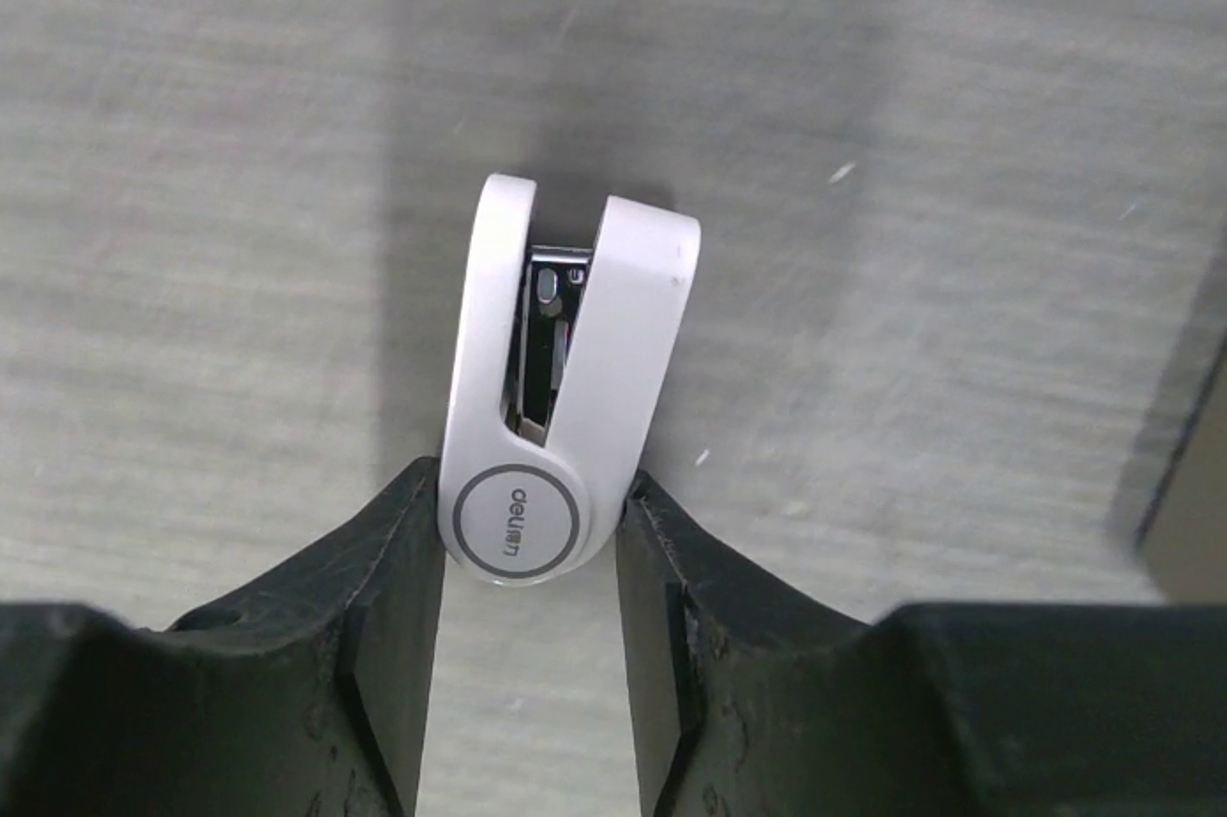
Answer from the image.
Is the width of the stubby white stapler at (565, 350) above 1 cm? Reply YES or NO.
YES.

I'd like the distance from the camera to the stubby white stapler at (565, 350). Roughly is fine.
~12 cm.

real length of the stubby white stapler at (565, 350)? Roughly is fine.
~6 cm.

